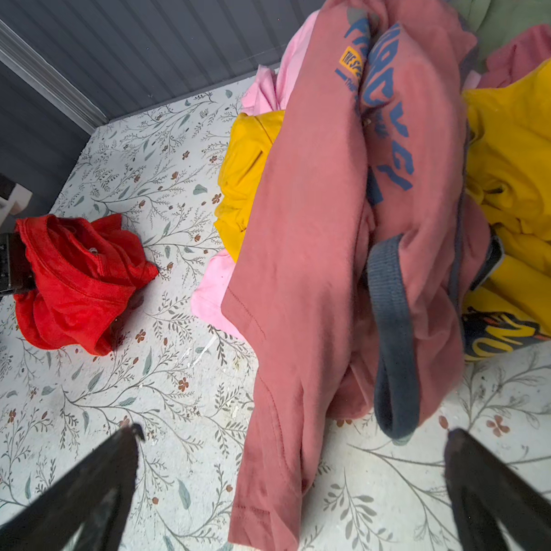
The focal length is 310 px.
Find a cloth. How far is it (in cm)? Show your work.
Location: (544, 152)
Endpoints: (541, 65), (541, 340)
Apparent size = 340 − 65 = 275 px
Real size ≈ 17.5 cm
Depth = focal length × real size / apparent size = 310 × 17.5 / 275 = 19.7 cm
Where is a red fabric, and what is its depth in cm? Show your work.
Location: (91, 267)
Endpoints: (84, 348), (88, 221)
Apparent size = √((88 − 84)² + (348 − 221)²) = 127 px
Real size ≈ 15.5 cm
Depth = focal length × real size / apparent size = 310 × 15.5 / 127 = 37.8 cm
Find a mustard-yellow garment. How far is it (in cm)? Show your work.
Location: (254, 131)
Endpoints: (220, 237), (260, 114)
Apparent size = √((260 − 220)² + (237 − 114)²) = 129 px
Real size ≈ 14.0 cm
Depth = focal length × real size / apparent size = 310 × 14.0 / 129 = 33.6 cm
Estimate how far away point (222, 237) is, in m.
0.37
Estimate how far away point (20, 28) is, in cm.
61.8
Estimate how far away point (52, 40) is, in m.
0.63
